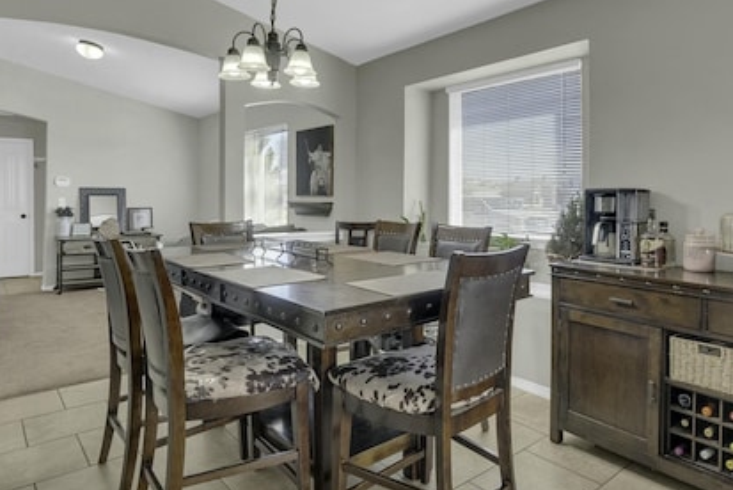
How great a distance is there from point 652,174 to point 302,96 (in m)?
2.97

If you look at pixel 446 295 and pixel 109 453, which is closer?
pixel 446 295

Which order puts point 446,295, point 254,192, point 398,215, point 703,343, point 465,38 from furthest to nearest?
point 254,192
point 398,215
point 465,38
point 703,343
point 446,295

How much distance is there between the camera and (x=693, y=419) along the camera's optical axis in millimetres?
2114

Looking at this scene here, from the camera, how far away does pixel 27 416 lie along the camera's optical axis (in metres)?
3.09

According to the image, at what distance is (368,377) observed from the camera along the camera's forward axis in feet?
5.82

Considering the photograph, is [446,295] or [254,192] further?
[254,192]

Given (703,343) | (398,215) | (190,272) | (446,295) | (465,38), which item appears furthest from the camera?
(398,215)

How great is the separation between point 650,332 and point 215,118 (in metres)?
7.12

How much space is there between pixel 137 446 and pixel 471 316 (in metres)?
1.51

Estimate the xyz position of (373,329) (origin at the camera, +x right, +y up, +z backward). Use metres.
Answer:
(0.03, -0.27, -1.68)

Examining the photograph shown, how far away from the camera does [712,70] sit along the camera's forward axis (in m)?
2.29

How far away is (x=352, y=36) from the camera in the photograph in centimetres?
407

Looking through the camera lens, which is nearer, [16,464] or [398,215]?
[16,464]

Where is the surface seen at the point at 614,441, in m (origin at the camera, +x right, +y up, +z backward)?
(1.14, -0.89, -2.31)

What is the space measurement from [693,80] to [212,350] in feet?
8.34

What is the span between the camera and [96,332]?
4.87 metres

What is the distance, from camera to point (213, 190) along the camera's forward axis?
804cm

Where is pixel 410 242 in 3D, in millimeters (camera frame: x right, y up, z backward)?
(281, 25, -3131)

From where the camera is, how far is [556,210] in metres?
3.44

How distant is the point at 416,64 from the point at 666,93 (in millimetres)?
2055

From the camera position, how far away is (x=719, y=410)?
2019 millimetres

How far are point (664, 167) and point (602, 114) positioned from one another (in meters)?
0.48
